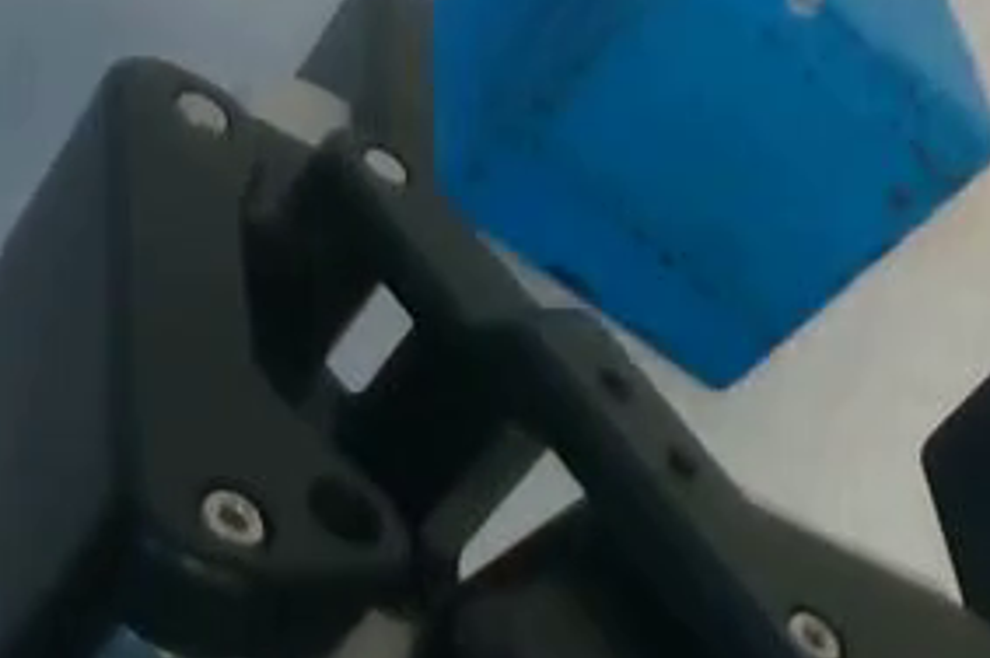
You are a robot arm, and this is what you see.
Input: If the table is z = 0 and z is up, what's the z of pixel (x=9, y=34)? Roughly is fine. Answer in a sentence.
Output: Measured up from the table, pixel (x=9, y=34) is at 0 in.
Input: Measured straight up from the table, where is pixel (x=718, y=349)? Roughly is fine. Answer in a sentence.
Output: Measured up from the table, pixel (x=718, y=349) is at 2 in.
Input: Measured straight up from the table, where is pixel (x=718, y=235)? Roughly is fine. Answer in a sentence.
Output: Pixel (x=718, y=235) is 2 in above the table.
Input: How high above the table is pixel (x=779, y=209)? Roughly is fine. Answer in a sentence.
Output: Pixel (x=779, y=209) is 2 in above the table.
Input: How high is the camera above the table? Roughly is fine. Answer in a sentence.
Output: The lens's height over the table is 11 in.
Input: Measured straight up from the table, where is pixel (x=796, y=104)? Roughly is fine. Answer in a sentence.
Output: Pixel (x=796, y=104) is 2 in above the table.
